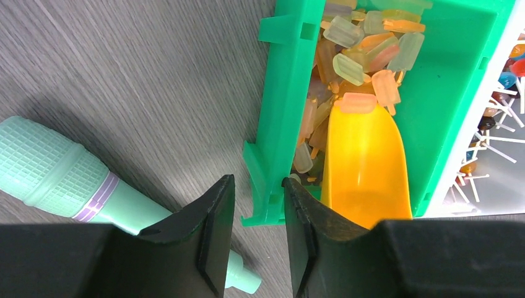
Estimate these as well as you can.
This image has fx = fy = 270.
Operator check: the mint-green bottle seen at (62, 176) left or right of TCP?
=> Left.
